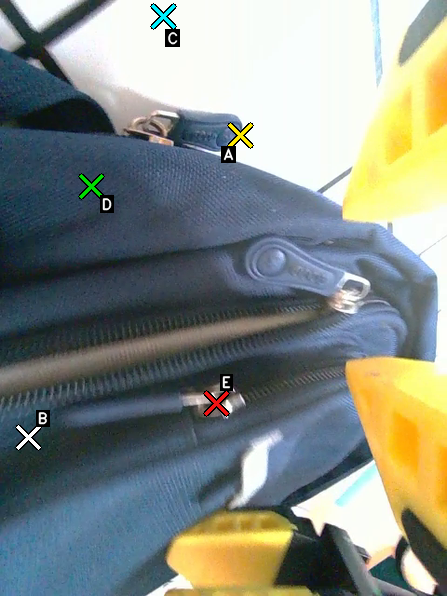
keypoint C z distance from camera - 10.1 cm.
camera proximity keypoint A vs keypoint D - Keypoint D.
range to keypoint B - 8.4 cm.
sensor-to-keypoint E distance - 9.5 cm.
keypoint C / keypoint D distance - 5.9 cm.
